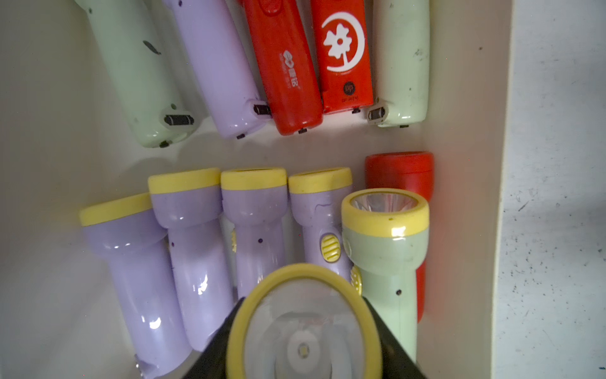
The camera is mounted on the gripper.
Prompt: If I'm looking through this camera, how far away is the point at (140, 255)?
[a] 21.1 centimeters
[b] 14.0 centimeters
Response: [b]

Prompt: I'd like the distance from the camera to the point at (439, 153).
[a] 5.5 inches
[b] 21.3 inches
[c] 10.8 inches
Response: [a]

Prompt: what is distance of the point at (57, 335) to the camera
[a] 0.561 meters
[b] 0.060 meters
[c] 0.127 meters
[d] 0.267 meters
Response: [c]

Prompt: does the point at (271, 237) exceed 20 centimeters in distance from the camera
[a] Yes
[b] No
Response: [b]

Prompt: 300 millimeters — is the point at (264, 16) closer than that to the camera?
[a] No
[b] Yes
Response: [b]

